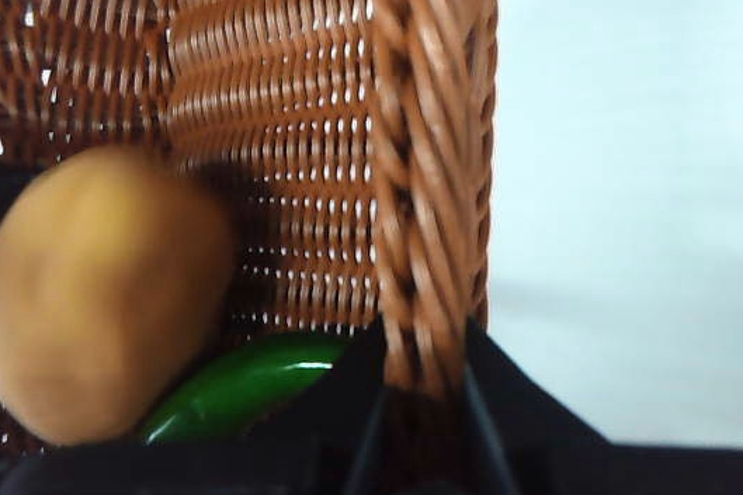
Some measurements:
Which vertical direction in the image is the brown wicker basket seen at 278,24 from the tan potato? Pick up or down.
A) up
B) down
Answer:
A)
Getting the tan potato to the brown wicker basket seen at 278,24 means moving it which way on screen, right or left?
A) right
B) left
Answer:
A)
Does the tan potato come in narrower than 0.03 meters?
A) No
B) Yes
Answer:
A)
